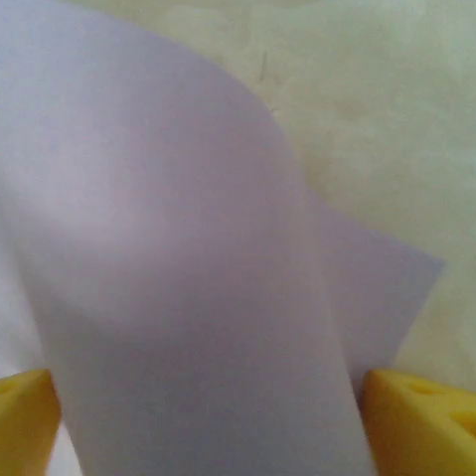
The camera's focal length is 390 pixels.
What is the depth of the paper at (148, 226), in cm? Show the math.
Physical span ≈ 9.9 cm
Edge pixels: (76, 443), (203, 62)
Span in the image = √((203 − 76)² + (443 − 62)²) = 402 px
Distance from the camera = focal length × physical span / span in the image = 390 × 9.9 / 402 = 9.6 cm
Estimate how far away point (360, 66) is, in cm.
8.5
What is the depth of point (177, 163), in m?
0.09
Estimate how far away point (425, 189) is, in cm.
8.6
